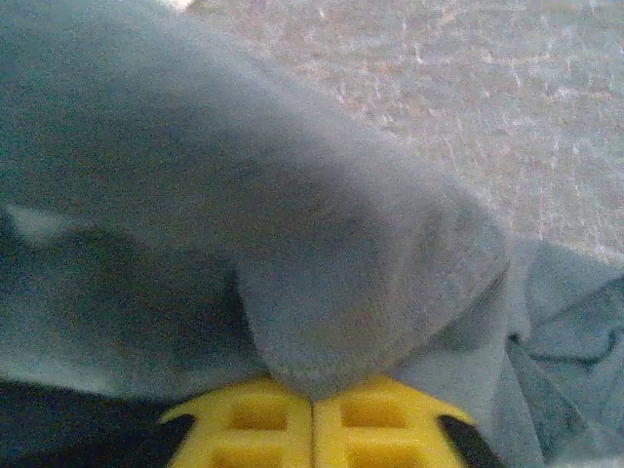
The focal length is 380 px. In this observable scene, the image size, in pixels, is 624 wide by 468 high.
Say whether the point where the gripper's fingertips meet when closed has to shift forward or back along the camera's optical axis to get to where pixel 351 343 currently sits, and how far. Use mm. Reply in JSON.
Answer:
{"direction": "back", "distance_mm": 23}

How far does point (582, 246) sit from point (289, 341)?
232mm

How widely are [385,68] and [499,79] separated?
0.099 m

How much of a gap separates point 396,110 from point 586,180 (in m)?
0.149

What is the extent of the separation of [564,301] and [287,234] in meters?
0.188

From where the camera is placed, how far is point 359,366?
0.232 ft

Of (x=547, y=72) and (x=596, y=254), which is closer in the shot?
(x=596, y=254)

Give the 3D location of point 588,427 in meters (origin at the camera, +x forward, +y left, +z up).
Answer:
(0.178, -0.128, -0.093)

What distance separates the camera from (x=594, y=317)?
200mm

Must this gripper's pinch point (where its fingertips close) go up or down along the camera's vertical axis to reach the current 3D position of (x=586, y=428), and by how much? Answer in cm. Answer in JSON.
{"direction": "down", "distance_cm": 5.8}

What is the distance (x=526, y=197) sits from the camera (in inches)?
10.04

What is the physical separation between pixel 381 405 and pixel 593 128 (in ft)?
0.947

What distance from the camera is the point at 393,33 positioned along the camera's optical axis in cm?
37.3

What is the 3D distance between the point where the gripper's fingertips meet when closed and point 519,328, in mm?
146

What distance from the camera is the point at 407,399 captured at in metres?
0.070

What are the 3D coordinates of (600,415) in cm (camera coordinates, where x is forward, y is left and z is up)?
(18.0, -13.6, -8.8)

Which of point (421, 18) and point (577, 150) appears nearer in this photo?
point (577, 150)

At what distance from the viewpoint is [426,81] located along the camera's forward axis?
0.330 metres

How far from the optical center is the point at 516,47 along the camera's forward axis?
0.323m

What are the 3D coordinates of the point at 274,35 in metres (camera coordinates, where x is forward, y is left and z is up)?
(0.424, 0.046, 0.218)

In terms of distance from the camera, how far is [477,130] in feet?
0.956

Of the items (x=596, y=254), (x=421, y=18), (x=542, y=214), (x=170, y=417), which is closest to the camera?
(x=170, y=417)

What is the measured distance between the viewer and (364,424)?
2.89 inches

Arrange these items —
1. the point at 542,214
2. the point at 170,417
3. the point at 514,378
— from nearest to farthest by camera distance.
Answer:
the point at 170,417 < the point at 514,378 < the point at 542,214

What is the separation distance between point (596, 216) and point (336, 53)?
271 mm

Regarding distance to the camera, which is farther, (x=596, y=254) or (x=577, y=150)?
(x=577, y=150)

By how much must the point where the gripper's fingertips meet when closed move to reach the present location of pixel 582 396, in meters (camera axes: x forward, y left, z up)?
(0.092, -0.130, -0.046)
